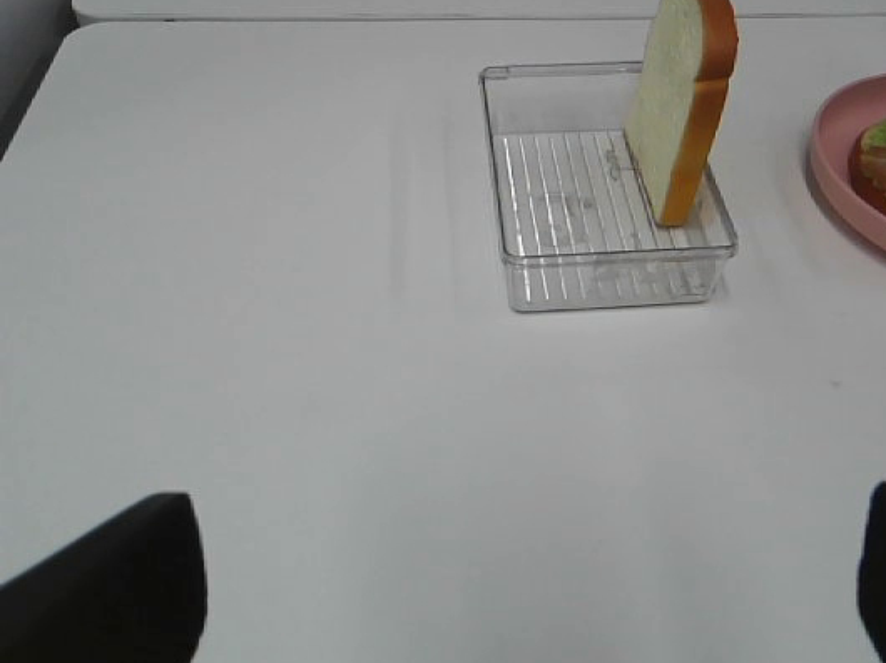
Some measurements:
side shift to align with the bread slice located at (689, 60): right: 3.7 in
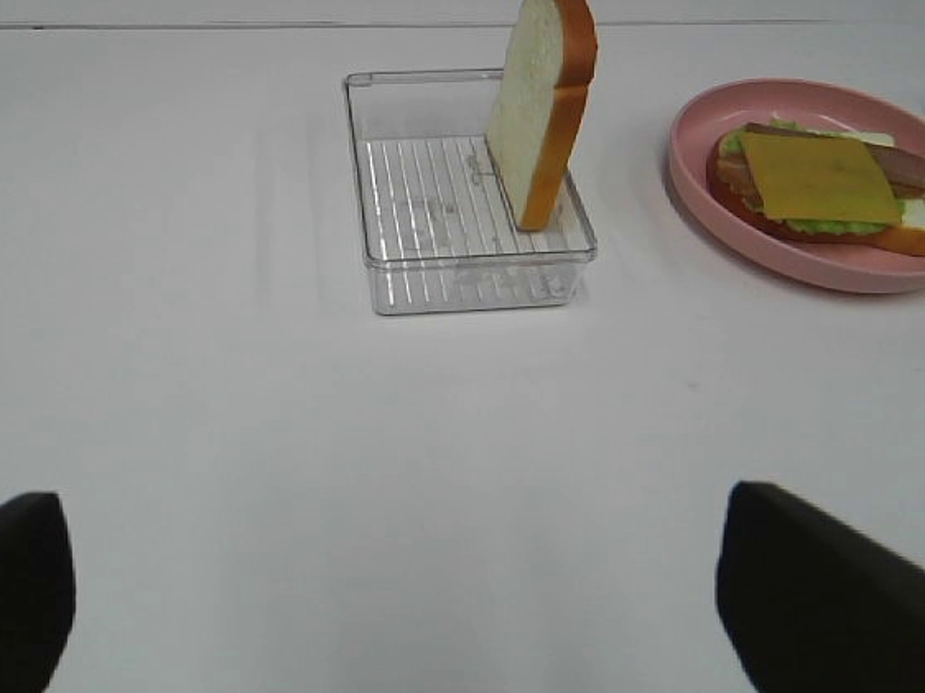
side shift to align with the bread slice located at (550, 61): right: 3.7 in
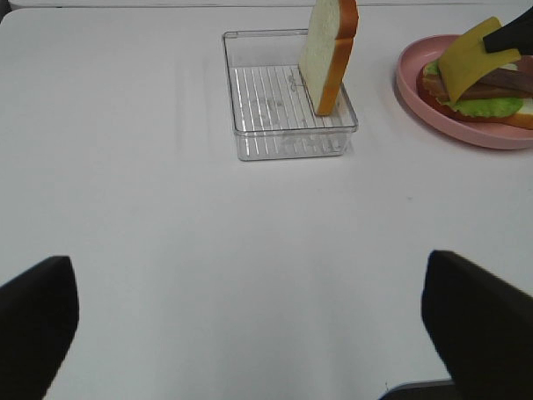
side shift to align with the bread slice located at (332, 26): right: 3.7 in
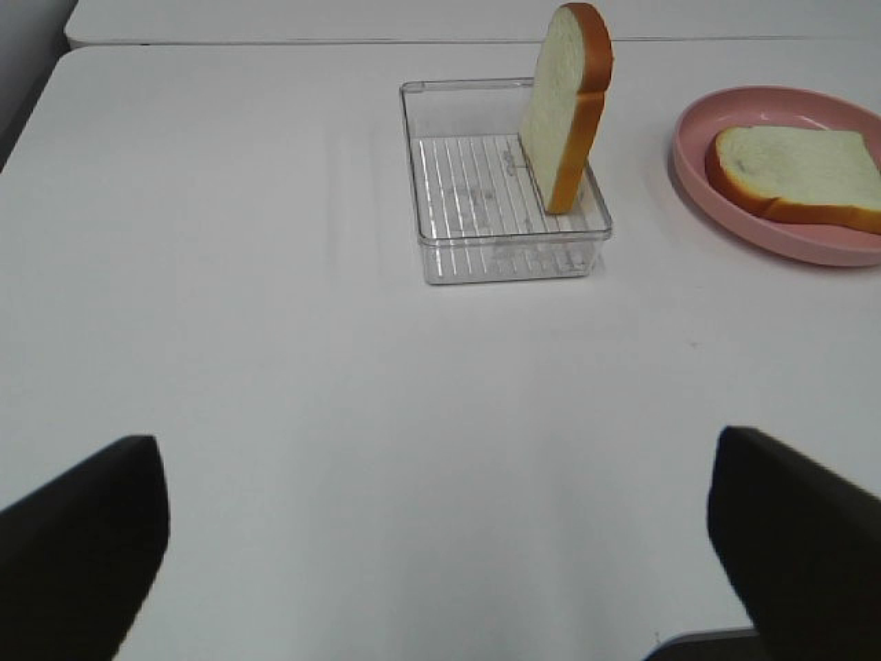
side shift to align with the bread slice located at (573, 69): right: 3.8 in
